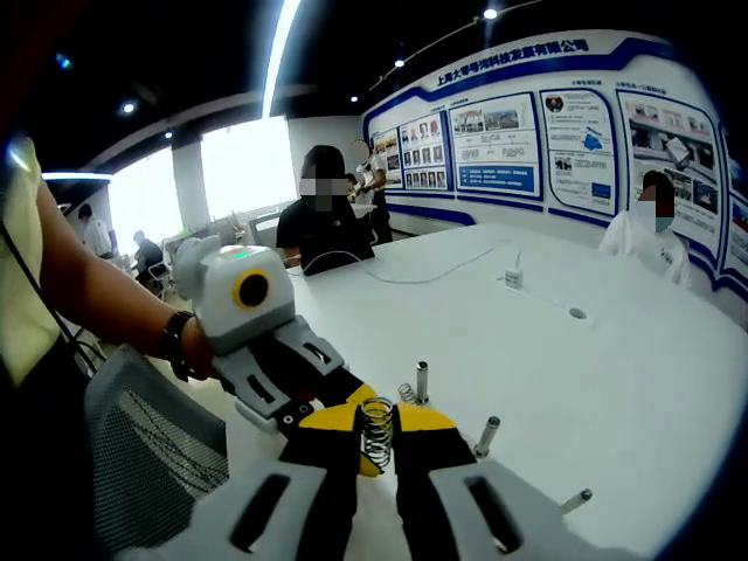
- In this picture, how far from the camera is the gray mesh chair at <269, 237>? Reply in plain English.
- From the viewpoint of this photo, the gray mesh chair at <269, 237> is 1.363m away.
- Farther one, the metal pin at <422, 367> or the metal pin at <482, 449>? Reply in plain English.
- Of the metal pin at <422, 367> and the metal pin at <482, 449>, the one farther from the camera is the metal pin at <422, 367>.
